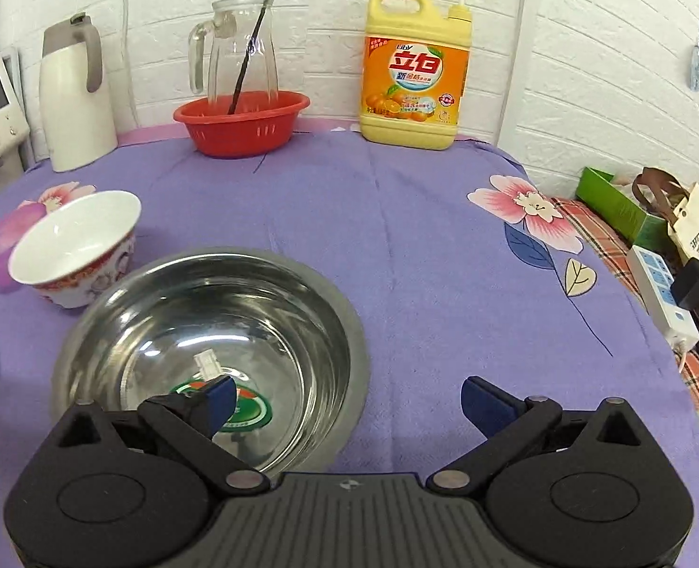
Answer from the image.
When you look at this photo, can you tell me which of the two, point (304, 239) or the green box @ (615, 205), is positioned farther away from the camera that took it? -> the green box @ (615, 205)
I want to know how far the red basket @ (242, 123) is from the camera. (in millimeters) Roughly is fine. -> around 360 millimetres
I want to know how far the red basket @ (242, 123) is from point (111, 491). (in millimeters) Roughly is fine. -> around 394 millimetres
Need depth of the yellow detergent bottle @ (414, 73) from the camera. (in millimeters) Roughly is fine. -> around 393 millimetres
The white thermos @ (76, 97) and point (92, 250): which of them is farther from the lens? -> the white thermos @ (76, 97)
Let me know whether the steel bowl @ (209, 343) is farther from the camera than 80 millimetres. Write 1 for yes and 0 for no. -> 1
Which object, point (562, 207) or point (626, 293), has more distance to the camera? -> point (562, 207)
